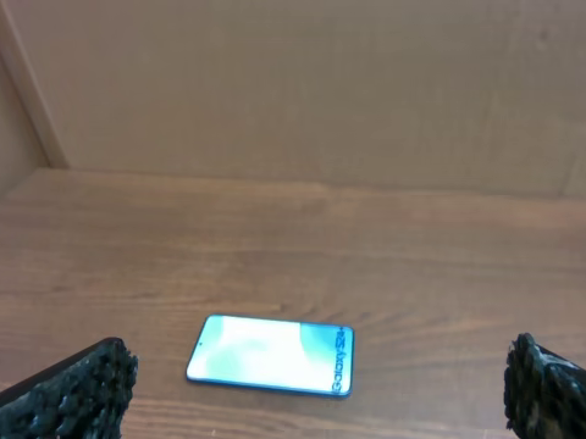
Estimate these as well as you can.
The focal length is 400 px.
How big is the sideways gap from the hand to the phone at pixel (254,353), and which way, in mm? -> 70 to the left
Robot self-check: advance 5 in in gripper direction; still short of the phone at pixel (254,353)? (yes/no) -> yes
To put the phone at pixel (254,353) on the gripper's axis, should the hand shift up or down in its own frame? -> down
